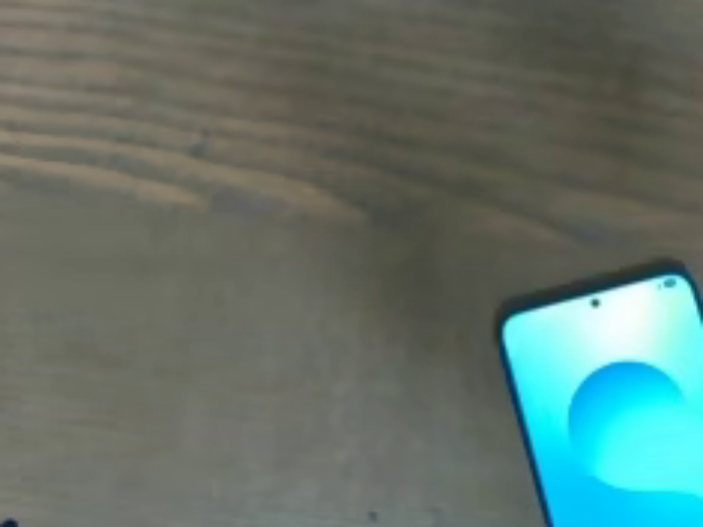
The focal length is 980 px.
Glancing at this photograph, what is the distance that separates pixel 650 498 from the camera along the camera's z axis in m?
0.32

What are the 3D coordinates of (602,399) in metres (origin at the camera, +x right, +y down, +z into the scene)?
(0.088, 0.048, 0.333)

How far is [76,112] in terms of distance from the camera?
393 mm

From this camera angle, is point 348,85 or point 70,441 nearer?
point 70,441

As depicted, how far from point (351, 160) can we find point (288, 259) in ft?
0.15

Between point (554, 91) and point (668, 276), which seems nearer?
point (668, 276)

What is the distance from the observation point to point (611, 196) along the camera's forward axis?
0.36 meters

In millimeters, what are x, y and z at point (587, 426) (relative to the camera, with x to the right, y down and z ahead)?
(83, 57, 331)

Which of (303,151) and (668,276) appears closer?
(668,276)

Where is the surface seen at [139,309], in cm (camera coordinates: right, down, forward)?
(-7.5, 1.7, 36.9)

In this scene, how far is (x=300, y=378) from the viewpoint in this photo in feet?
1.17

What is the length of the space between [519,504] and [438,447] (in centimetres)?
3.5

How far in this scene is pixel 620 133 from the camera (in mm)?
367

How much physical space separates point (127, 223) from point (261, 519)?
0.12m

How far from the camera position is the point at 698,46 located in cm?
37.4

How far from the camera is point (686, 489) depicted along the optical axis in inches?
12.63

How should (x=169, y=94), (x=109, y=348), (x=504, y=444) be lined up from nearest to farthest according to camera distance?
(x=504, y=444)
(x=109, y=348)
(x=169, y=94)

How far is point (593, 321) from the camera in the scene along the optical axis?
34.0 centimetres

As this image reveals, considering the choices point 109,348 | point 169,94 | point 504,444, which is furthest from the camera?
point 169,94

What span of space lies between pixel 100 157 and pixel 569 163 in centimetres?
17.8

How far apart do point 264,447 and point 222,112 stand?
0.13 m

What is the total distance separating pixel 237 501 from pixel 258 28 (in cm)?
18.2

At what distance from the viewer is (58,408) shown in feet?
1.19
